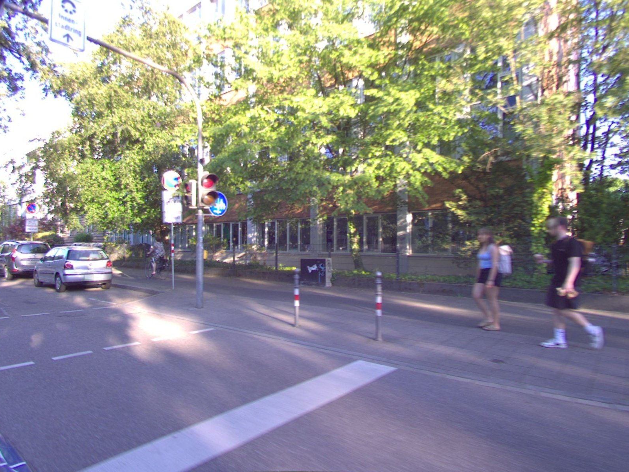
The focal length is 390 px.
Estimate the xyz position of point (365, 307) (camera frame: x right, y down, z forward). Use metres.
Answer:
(1.34, 1.84, 10.41)

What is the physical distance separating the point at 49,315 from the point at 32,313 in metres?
0.66

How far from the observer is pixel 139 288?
16.2 metres

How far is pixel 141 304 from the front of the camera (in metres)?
12.2

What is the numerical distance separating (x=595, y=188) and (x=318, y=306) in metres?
8.80

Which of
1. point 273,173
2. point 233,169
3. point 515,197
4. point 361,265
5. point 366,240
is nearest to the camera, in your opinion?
point 233,169

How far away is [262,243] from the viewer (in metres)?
22.5

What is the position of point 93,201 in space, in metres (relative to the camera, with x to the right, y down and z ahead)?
(-12.10, -1.81, 20.93)

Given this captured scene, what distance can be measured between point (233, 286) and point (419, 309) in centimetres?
852

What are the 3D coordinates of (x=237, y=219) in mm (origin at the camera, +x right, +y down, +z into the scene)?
(-2408, -493, 12159)

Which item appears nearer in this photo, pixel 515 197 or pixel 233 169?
pixel 233 169

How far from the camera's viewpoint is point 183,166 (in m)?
19.5

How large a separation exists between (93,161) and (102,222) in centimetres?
409

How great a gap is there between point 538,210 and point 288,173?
7447mm

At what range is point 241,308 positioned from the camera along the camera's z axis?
34.6 feet

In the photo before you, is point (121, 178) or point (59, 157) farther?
point (59, 157)

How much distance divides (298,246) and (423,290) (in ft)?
44.4

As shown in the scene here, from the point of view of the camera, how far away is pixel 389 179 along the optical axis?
409 inches

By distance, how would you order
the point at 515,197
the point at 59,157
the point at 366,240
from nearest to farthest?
the point at 515,197, the point at 366,240, the point at 59,157

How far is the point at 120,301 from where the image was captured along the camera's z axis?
42.2ft

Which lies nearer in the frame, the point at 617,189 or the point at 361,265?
the point at 617,189

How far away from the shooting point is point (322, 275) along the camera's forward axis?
1292 cm

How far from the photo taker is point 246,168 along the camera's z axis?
12.1m
